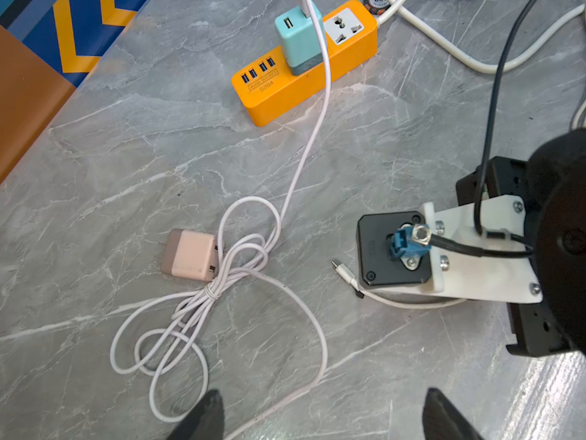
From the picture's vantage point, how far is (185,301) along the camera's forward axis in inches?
11.64

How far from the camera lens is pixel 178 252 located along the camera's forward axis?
0.958 ft

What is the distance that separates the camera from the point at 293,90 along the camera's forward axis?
0.323 meters

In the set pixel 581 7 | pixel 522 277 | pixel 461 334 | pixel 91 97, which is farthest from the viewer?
pixel 91 97

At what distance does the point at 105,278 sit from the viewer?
1.098 feet

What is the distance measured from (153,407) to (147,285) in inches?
4.18

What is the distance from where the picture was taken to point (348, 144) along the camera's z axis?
0.312 m

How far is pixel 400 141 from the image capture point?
29.8 centimetres

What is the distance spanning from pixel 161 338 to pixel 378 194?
0.756ft

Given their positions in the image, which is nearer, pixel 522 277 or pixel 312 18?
pixel 522 277

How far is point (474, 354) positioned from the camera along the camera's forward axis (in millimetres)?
226

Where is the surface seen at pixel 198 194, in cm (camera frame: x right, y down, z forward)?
(-9.9, -2.5, 33.9)

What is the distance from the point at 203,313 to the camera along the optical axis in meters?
0.284

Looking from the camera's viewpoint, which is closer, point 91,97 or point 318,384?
point 318,384

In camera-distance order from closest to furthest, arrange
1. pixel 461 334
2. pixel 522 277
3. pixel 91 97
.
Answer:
pixel 522 277, pixel 461 334, pixel 91 97

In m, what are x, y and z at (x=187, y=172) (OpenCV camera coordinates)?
(-0.113, -0.047, 0.351)

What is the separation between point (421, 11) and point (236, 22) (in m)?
0.226

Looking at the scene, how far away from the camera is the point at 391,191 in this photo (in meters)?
0.285

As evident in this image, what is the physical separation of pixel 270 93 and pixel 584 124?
298mm

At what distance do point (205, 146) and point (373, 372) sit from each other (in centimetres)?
27.8

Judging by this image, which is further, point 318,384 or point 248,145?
point 248,145

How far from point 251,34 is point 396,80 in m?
0.190

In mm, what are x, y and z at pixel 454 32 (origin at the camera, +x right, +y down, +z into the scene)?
(176, -190, 321)
